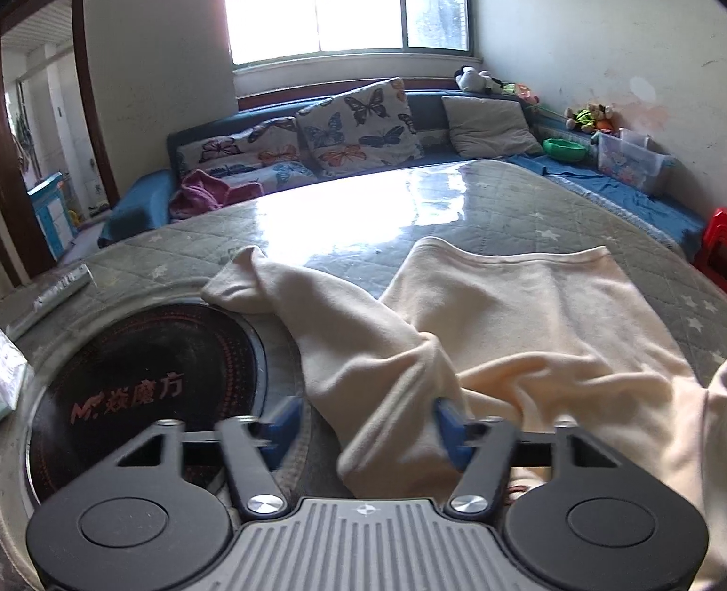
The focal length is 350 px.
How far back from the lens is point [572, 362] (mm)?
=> 170
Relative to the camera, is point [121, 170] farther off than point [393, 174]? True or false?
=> true
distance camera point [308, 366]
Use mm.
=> 196
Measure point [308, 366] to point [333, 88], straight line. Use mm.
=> 2194
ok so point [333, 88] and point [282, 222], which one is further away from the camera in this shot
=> point [333, 88]
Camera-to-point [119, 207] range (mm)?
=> 1037
